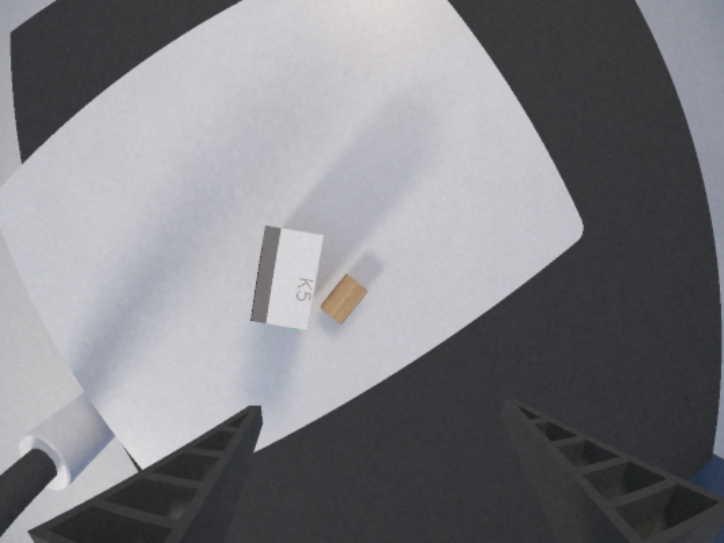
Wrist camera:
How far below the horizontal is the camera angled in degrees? roughly 81 deg
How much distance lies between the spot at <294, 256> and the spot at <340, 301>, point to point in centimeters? roughly 11.0 cm
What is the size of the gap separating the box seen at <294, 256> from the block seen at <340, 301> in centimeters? roughly 1.0 cm
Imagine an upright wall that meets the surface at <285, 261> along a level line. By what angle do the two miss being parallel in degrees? roughly 90 deg
